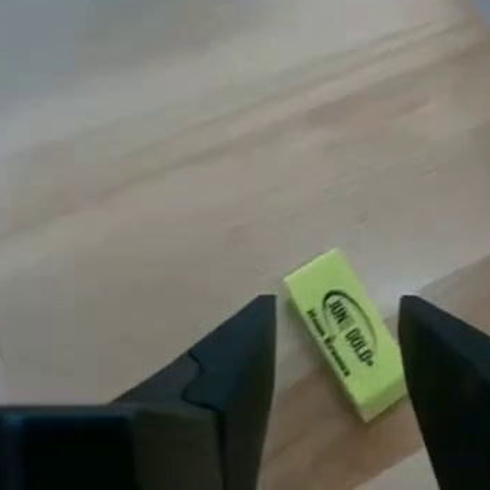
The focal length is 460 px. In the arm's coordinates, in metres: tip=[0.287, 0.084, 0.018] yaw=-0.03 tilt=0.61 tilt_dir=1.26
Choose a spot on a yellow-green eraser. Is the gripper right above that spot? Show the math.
Yellow-green eraser: at (339, 314)
Going straight down, the gripper lands at: (319, 325)
Offset right in the picture ≈ 0.007 m
Offset up in the picture ≈ 0.003 m
Picture right, in the arm's axes = (cos(yaw), sin(yaw)) = (cos(-0.03), sin(-0.03)) = (1.000, -0.030)
Picture up, in the arm's axes = (-sin(yaw), cos(yaw)) = (0.030, 1.000)
Move = offset right * picture right + offset up * picture up = 0.007 * (1.000, -0.030) + 0.003 * (0.030, 1.000) = (0.007, 0.003) m
Target = tip + move = (0.287, 0.084) + (0.007, 0.003) = (0.294, 0.087) m
Length of the move = sqrt(0.007^2 + 0.003^2) = 0.008 m
Lined up (within 0.02 m)? 0.008 < 0.02, so yes
